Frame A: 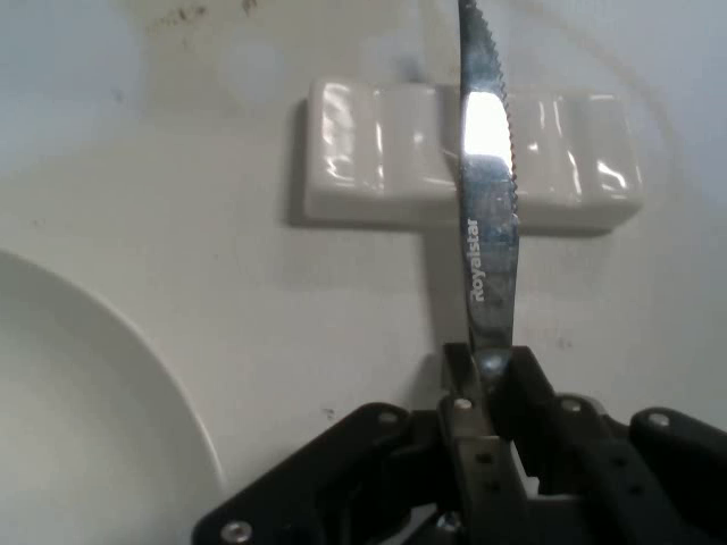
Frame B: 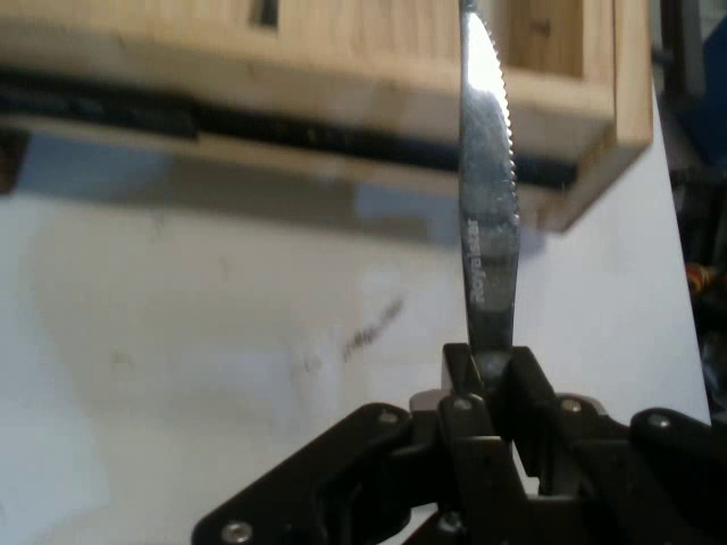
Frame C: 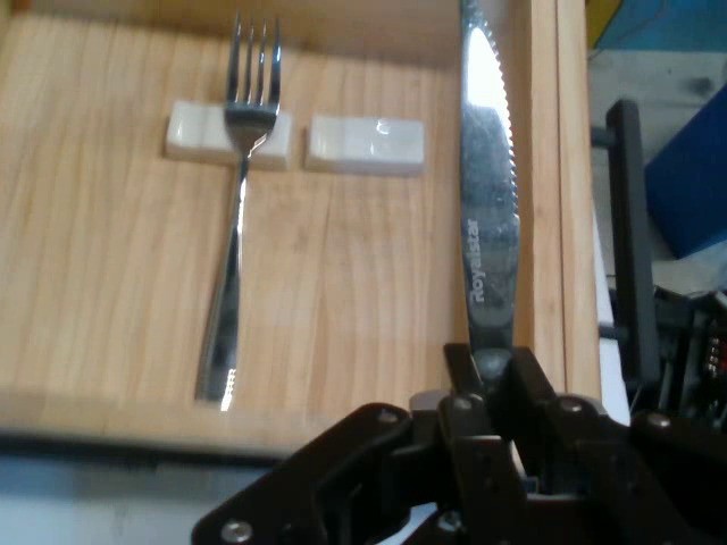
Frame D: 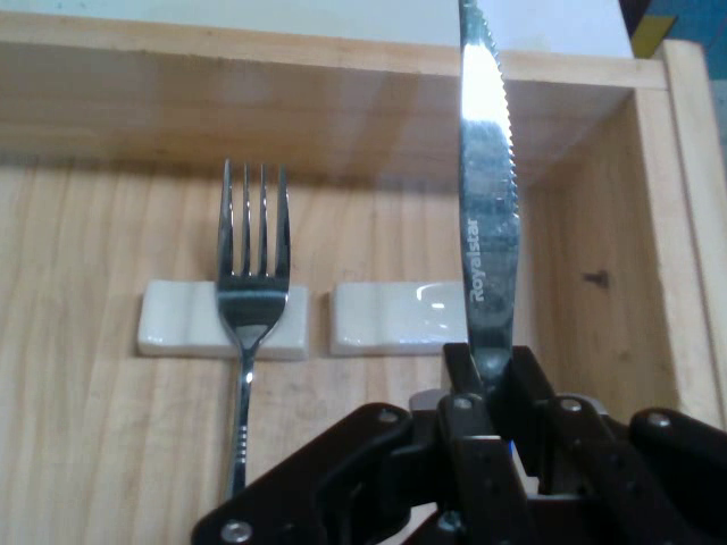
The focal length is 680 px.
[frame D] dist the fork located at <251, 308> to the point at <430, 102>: 0.121 m
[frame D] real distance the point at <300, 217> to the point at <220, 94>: 0.074 m
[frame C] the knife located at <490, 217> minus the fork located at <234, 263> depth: -0.235 m
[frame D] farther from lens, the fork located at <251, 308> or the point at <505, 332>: the fork located at <251, 308>
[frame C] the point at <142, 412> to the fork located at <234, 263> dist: 0.142 m
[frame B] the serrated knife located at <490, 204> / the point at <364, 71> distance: 0.132 m
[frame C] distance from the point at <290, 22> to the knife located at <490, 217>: 0.329 m
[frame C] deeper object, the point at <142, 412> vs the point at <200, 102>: the point at <200, 102>
